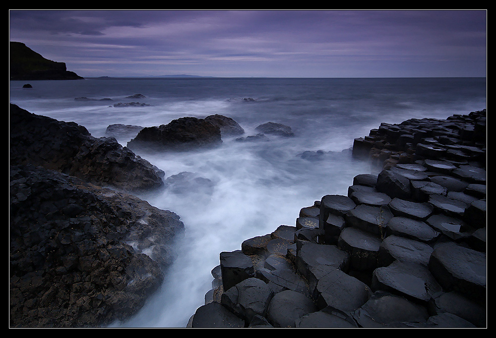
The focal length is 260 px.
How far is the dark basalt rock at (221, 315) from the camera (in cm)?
186.3
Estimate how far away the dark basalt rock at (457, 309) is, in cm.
167.9
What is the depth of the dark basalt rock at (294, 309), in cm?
186.8
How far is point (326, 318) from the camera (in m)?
1.648
